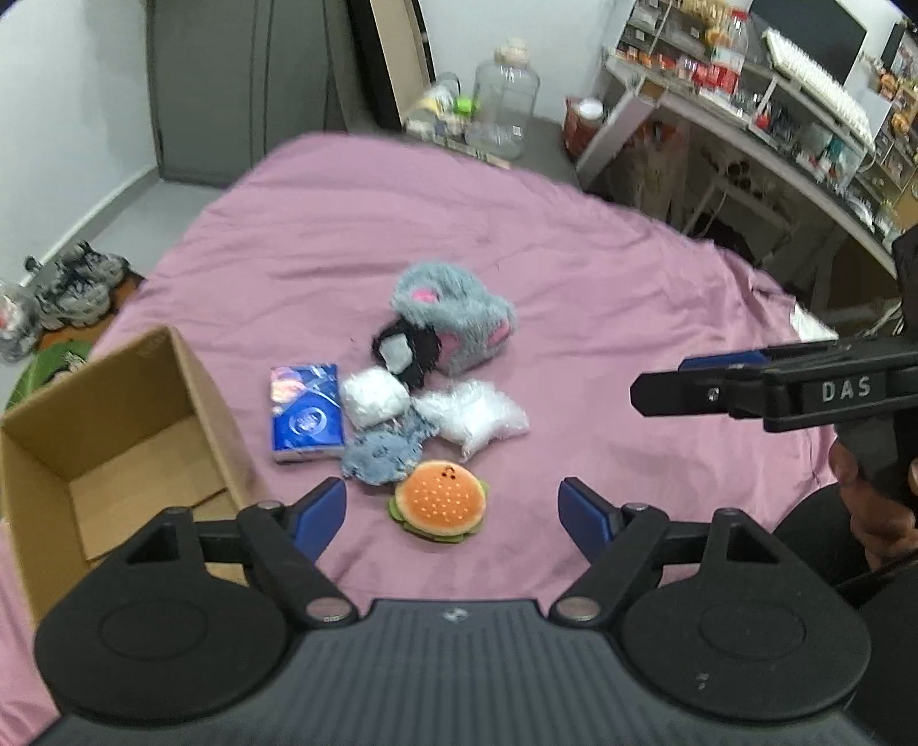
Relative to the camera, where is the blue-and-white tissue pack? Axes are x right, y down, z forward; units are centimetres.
(-10.0, 3.2, 28.3)
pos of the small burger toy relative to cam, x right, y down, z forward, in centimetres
(-1.0, 7.6, 26.3)
